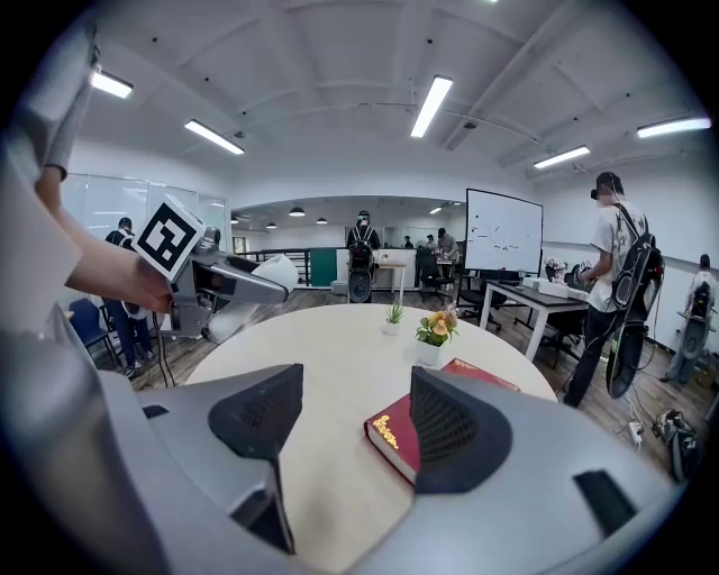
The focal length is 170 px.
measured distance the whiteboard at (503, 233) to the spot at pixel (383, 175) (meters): 2.7
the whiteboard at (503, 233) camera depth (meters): 1.6
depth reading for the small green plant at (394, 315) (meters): 0.6
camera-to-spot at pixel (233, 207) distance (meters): 3.4
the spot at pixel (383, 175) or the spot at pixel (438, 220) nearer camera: spot at pixel (383, 175)
